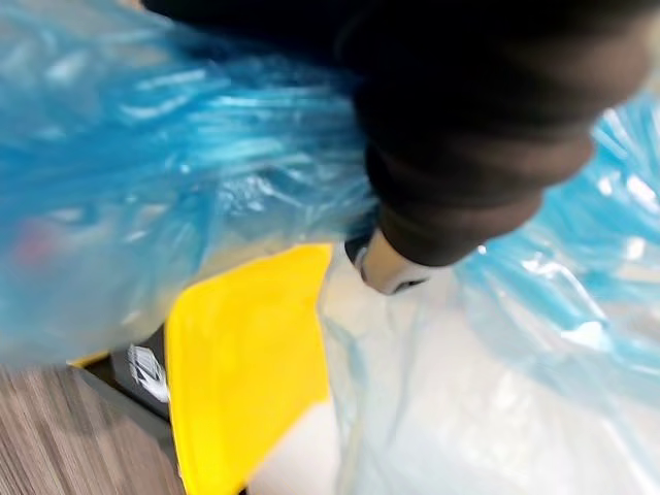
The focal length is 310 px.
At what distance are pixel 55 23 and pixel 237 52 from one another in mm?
43

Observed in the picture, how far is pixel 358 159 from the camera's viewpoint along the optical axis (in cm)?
8.9

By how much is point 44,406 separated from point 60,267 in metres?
0.750

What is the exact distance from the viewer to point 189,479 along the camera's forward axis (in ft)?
1.159

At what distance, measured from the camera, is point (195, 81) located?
75 millimetres

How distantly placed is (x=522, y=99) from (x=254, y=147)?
63mm

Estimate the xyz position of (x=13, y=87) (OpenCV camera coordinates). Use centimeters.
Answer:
(-7.6, -4.0, 7.1)

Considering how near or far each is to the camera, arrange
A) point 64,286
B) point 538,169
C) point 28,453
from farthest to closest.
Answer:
point 28,453
point 64,286
point 538,169

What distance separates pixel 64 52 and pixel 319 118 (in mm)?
61

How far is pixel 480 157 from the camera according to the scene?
0.207 ft

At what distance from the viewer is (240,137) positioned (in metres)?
0.083

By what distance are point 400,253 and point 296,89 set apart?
52 millimetres

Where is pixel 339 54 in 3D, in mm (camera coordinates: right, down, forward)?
(0, -40, 62)

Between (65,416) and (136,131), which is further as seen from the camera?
(65,416)

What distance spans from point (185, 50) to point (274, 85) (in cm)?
2.1

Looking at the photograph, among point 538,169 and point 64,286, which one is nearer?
point 538,169

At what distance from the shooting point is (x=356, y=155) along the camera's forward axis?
0.088m

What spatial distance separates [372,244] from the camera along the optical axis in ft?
0.340

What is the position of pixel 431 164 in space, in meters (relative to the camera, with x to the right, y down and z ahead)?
(0.020, -0.020, 0.067)

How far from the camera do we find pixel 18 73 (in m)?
0.071

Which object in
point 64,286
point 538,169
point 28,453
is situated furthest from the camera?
point 28,453

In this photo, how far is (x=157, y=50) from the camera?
0.071 meters

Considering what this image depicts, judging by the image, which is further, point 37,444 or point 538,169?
point 37,444
